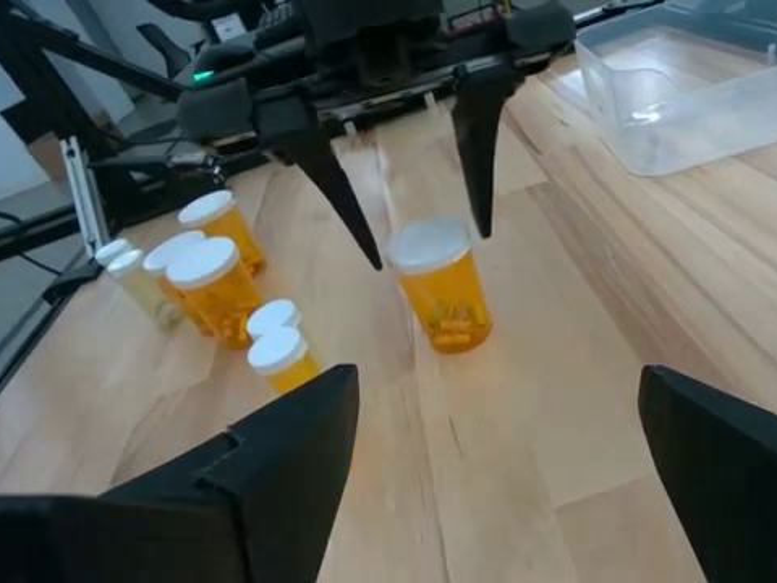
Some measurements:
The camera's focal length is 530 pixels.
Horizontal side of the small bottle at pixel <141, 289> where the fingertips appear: right
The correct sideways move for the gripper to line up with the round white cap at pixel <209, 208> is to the left.
